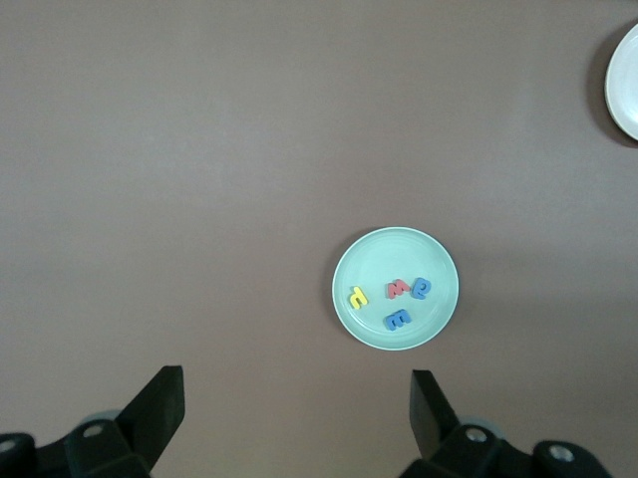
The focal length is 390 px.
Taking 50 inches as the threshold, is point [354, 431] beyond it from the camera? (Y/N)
N
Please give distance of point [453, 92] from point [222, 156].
14.7 inches
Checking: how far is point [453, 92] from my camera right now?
23.4 inches
